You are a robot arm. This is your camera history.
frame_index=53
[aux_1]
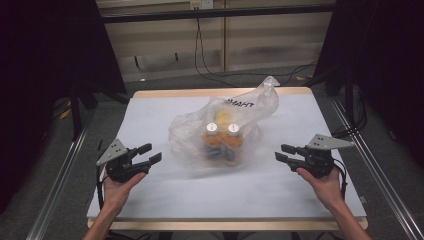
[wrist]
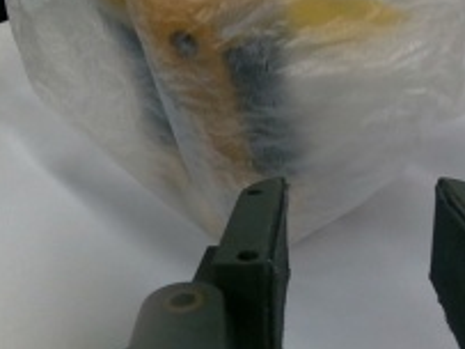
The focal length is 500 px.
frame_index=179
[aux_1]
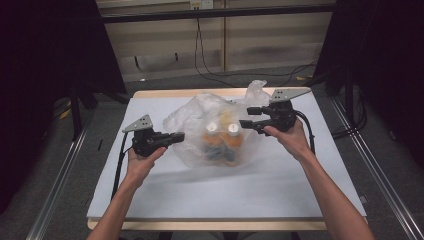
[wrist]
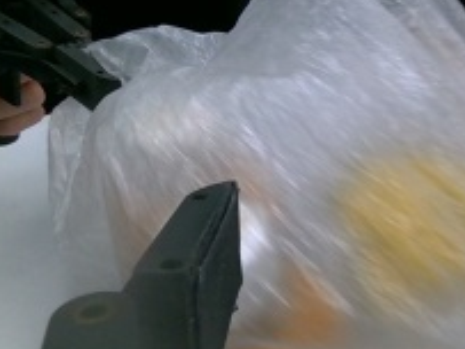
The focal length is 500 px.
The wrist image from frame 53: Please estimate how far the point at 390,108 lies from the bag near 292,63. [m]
Roughly 0.041 metres in a straight line.
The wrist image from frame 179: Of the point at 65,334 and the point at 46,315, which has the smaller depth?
Should be the point at 65,334.
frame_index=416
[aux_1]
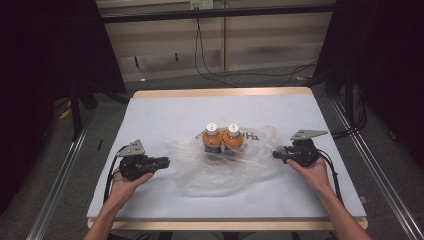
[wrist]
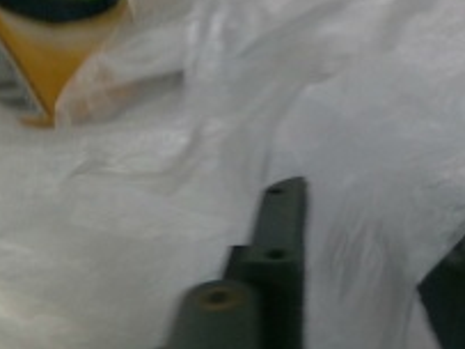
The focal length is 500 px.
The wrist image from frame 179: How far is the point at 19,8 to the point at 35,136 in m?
It's about 0.260 metres.
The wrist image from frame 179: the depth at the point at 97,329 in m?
Roughly 0.064 metres.
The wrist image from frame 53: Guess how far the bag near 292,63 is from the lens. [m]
The camera is 0.179 metres from the bag near 292,63.
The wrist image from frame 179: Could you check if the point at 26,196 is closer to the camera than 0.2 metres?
No.
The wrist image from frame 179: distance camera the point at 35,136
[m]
Depth: 0.529 metres.
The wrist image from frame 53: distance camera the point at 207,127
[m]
I'd say 0.206 metres.
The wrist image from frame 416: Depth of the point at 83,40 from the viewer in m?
That's 0.165 metres.
